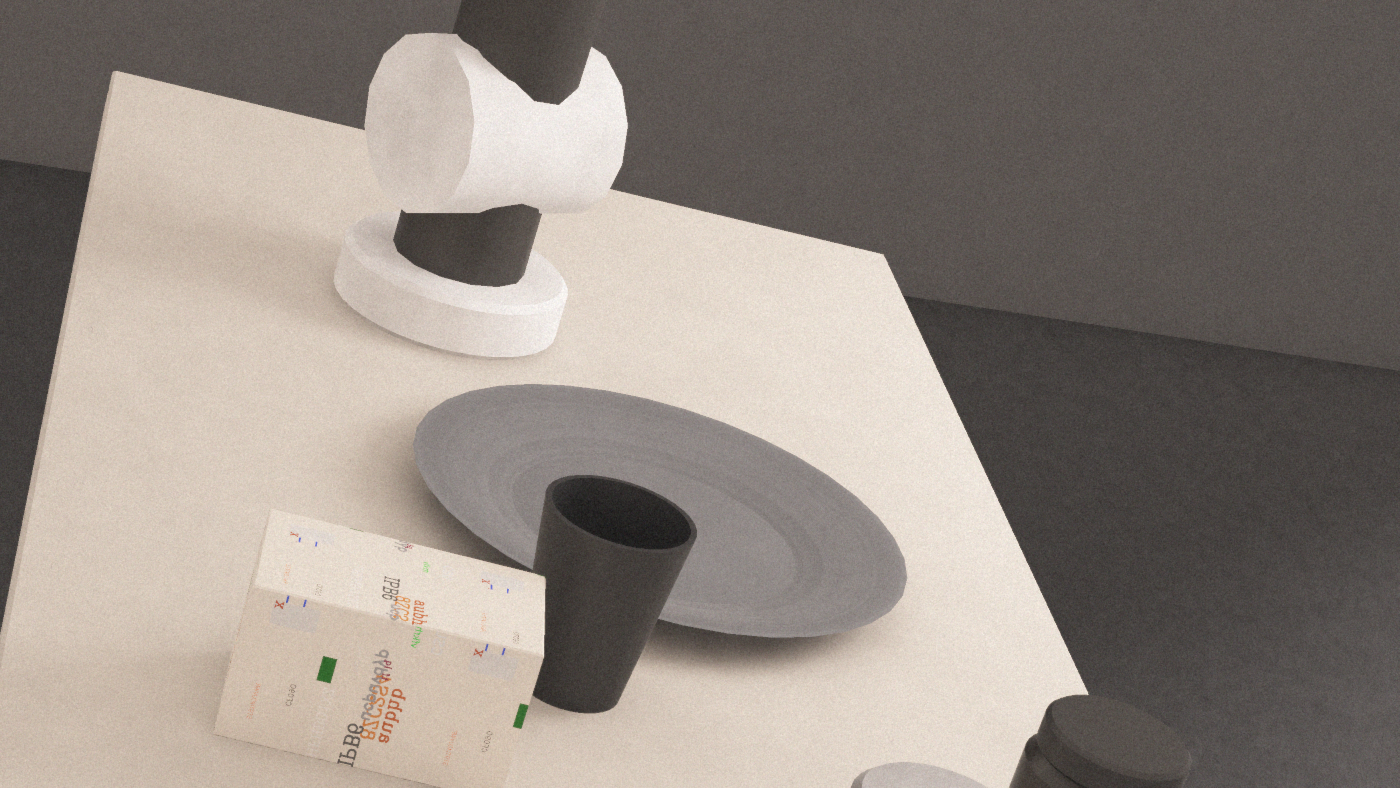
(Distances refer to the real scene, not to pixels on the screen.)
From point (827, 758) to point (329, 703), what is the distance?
0.261 meters

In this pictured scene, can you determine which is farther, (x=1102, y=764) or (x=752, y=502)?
(x=752, y=502)

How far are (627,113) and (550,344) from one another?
249.7 centimetres

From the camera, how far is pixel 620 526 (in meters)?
1.372

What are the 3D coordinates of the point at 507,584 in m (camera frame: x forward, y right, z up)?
(1.279, -0.083, -0.082)

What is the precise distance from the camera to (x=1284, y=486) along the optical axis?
4.225 metres

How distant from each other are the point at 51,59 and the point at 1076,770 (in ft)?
9.678

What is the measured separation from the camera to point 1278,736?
345.9 centimetres

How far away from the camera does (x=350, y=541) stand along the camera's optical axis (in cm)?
127.3

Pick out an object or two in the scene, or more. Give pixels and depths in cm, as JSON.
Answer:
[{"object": "plate", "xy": [726, 476], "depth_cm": 162.1}]

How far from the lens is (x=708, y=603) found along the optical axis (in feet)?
4.858

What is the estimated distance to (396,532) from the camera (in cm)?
146.0

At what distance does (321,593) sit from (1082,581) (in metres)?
2.565

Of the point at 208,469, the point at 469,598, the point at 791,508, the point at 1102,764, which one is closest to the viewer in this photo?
the point at 1102,764

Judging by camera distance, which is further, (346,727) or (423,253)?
(423,253)

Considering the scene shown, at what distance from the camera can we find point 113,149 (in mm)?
1822

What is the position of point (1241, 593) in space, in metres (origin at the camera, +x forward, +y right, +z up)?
(3.819, 0.699, -0.257)

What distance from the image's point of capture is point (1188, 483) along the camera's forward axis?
4124 millimetres
